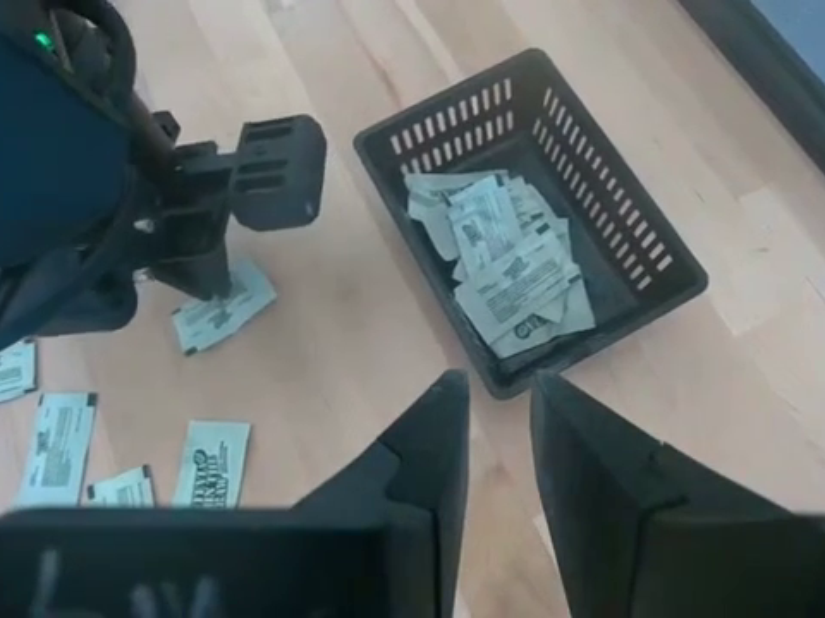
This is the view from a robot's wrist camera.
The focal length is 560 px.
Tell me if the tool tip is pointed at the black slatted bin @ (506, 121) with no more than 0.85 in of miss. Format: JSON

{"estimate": false}

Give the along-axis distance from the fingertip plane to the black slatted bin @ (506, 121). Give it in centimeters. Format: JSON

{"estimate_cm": 24.8}

